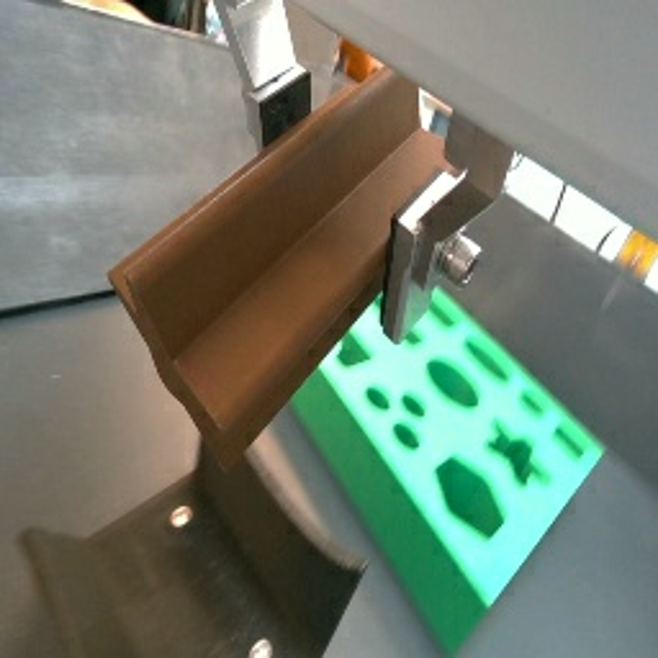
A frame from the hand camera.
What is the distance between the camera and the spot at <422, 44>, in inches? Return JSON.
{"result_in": 3.0}

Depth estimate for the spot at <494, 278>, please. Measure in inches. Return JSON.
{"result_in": 21.3}

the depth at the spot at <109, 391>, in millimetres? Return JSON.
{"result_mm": 297}

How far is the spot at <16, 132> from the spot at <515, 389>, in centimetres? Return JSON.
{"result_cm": 47.8}

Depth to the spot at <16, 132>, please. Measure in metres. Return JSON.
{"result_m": 0.325}

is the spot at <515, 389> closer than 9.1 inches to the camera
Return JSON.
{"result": false}

